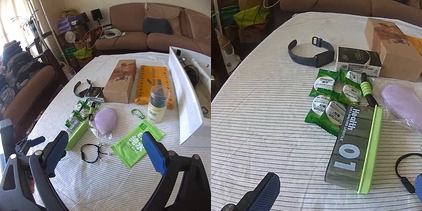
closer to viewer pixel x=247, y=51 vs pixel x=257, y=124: Pixel x=257, y=124.
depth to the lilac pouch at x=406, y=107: 7.6 inches.
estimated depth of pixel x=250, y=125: 7.7 inches.
